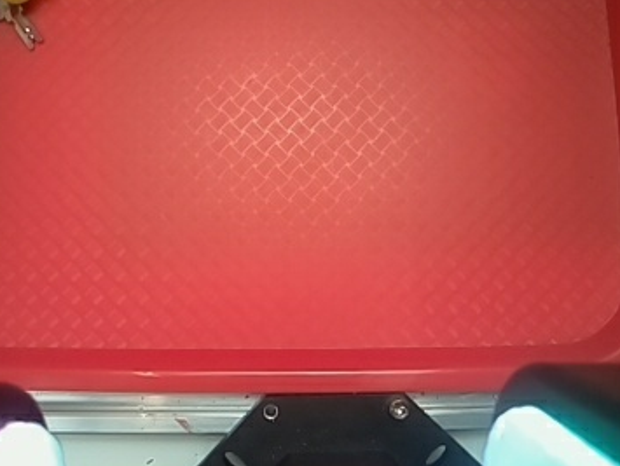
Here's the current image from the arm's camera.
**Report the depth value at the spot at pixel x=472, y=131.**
It's 32.0 centimetres away.

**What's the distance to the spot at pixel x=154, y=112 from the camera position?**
About 30.8 centimetres.

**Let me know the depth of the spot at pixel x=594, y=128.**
Close to 32.6 centimetres.

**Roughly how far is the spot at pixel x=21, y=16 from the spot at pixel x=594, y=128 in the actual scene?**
My estimate is 32.7 centimetres.

